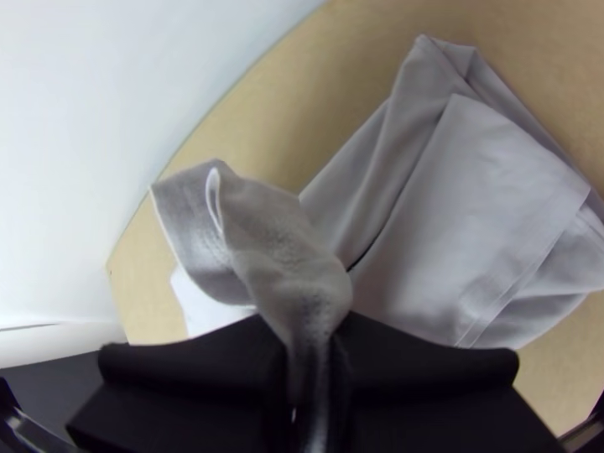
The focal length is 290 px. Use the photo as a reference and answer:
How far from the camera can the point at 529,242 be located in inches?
5.63

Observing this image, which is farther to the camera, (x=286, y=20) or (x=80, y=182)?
(x=80, y=182)

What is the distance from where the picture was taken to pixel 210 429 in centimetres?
3.2

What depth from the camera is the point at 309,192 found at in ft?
0.75

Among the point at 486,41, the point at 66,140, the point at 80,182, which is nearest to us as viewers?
the point at 486,41

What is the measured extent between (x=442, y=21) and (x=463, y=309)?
0.741 ft

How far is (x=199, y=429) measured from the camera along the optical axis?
3.2cm

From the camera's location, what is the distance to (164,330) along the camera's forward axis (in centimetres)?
36.4

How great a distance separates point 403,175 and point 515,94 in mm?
111

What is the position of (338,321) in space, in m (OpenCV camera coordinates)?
(0.010, 0.027, 0.078)

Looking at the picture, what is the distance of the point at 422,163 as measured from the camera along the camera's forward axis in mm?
188

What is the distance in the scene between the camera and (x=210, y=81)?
29.5 centimetres

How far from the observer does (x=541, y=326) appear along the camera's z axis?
5.17 inches

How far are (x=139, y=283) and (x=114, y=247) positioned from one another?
0.391 ft

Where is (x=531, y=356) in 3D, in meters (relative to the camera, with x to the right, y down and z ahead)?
(0.165, 0.094, 0.144)

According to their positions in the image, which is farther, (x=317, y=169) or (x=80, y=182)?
(x=80, y=182)

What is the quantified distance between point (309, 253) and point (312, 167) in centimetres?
15.5

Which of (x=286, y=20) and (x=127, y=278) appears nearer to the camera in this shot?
(x=286, y=20)

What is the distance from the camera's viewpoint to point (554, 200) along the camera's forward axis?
0.438 ft

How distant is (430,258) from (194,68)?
0.964ft

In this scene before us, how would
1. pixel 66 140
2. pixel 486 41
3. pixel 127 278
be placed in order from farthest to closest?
pixel 127 278
pixel 66 140
pixel 486 41

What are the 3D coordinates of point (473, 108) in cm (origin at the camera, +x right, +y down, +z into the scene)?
(11.4, -8.0, 15.8)
